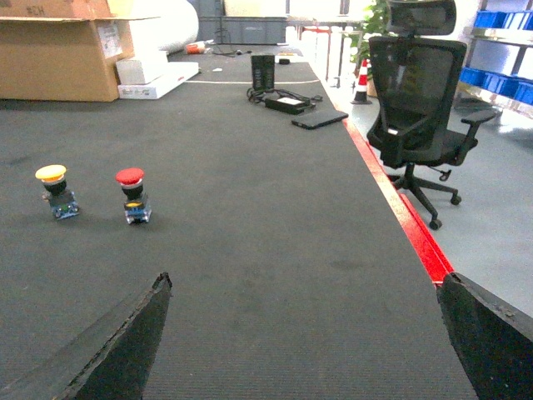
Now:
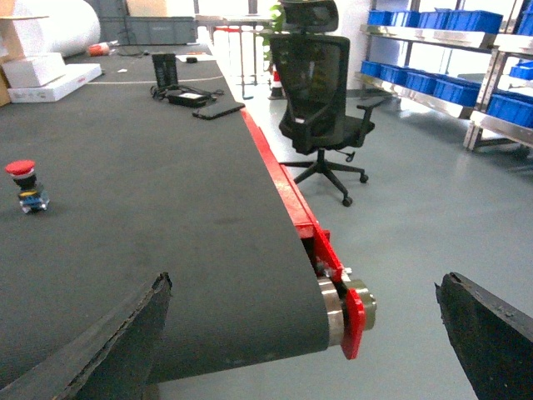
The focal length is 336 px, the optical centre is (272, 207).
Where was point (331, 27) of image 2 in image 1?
[446, 31]
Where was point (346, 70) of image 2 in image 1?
[456, 79]
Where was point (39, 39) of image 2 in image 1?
[148, 38]
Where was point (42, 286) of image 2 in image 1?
hidden
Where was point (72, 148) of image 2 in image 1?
[172, 151]
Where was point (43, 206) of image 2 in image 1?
[146, 218]
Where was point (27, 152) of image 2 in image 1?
[130, 151]
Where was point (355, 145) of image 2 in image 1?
[453, 163]
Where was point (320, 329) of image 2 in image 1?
out of view
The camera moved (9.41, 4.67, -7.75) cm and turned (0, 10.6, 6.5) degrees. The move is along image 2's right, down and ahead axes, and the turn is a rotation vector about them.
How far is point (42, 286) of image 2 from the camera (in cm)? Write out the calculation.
Same point in image 1: hidden, so can't triangulate
Depth by eye ≈ 40.8 cm
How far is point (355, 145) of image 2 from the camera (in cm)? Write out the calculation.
Same point in image 1: (453, 163)
Lens distortion: small
With the camera's turn undone = (453, 163) rotated by (0, -10.6, -6.5) degrees = (374, 151)
Shift in x = 374 − 355 = 19 px
Pixels from centre = 374 − 272 = 102 px
Depth = (focal length × move right − pixels from centre × move ahead) ÷ shift = (336 × 9.41 − 102 × (-7.75)) ÷ 19 = (3161.76 − (-790.5)) ÷ 19 = 3952.26 ÷ 19 = 208.0 cm
